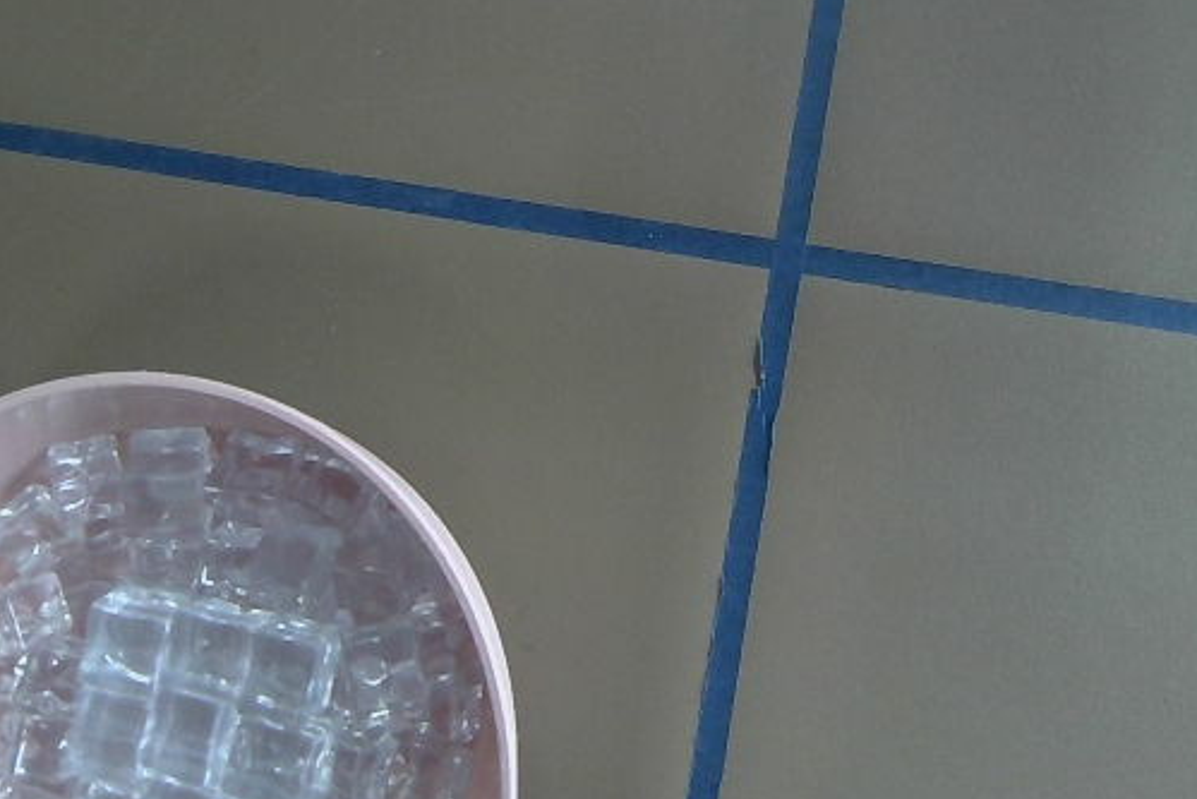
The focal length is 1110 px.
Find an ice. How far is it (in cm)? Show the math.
Location: (183, 752)
Edge pixels: (178, 781), (198, 695)
Span in the image = √((198 − 178)² + (781 − 695)²) = 88 px
Real span ≈ 2.4 cm
Distance = focal length × real span / span in the image = 1110 × 2.4 / 88 = 30.3 cm
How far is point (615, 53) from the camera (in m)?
0.382
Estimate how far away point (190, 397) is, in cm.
29.3
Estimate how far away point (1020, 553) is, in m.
0.352
